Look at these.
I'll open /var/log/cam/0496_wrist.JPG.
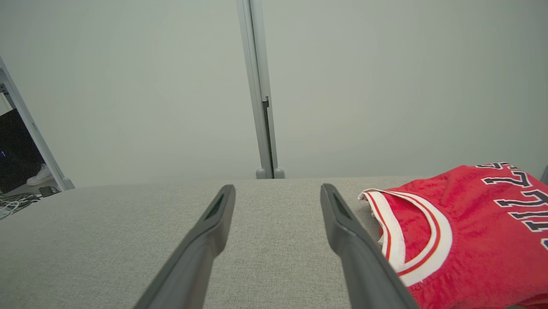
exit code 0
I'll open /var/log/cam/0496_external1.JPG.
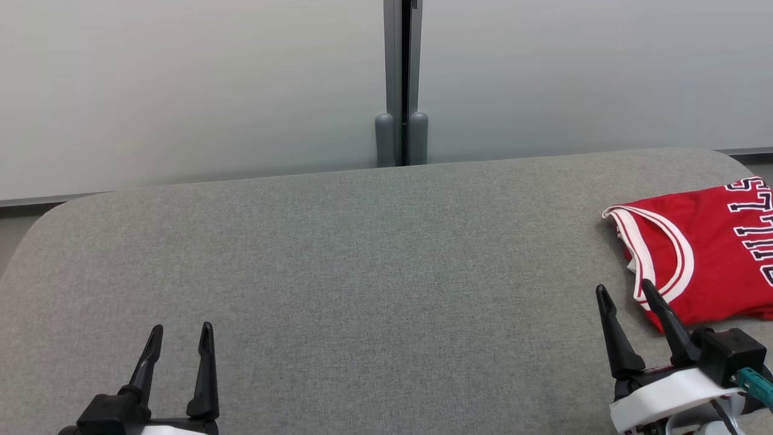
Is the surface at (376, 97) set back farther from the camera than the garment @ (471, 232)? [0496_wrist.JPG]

Yes

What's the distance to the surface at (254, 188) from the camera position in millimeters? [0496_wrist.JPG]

429 mm

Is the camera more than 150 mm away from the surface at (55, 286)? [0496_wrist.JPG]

Yes

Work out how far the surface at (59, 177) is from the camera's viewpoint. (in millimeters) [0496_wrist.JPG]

989 mm

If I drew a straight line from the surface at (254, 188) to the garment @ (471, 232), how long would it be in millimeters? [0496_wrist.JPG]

327 mm

